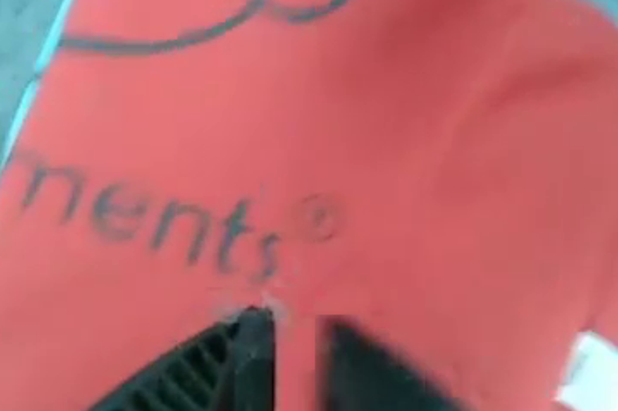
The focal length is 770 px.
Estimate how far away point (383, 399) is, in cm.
11.0
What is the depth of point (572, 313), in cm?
18.6
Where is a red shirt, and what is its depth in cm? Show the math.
Position in the image: (420, 134)
Edge pixels: (0, 179), (554, 401)
Apparent size = sqrt((554 - 0)^2 + (401 - 179)^2) = 597 px
Actual size ≈ 14.0 cm
Distance = focal length * actual size / apparent size = 770 * 14.0 / 597 = 18.1 cm
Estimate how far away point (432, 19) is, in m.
0.188
